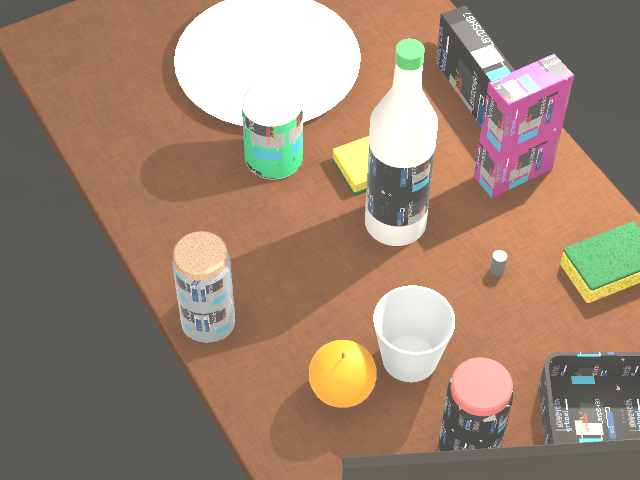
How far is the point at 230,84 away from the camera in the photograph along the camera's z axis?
175.8 cm

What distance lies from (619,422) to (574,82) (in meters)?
1.36

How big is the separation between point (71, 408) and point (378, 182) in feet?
3.12

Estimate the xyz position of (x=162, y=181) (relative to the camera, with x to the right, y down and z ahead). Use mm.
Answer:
(-198, -74, 1666)

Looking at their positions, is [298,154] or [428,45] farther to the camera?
[428,45]

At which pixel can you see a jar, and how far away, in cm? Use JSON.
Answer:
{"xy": [476, 406], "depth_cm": 131.0}

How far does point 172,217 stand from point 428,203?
12.44 inches

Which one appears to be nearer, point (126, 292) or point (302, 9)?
point (302, 9)

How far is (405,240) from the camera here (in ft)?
5.26

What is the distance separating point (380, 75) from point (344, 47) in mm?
63

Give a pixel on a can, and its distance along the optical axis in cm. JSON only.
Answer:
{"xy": [273, 129], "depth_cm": 158.7}

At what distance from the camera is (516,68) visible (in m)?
2.73

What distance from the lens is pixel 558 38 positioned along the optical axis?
2778mm

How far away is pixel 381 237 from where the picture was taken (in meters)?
1.60

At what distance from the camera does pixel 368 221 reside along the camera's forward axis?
160.6 cm

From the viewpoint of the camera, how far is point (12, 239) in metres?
2.47

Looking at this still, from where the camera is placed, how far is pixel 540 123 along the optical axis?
1581 millimetres

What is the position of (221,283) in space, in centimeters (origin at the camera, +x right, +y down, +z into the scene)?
(-10.7, 4.7, 143.7)

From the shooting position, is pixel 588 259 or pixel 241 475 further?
pixel 241 475
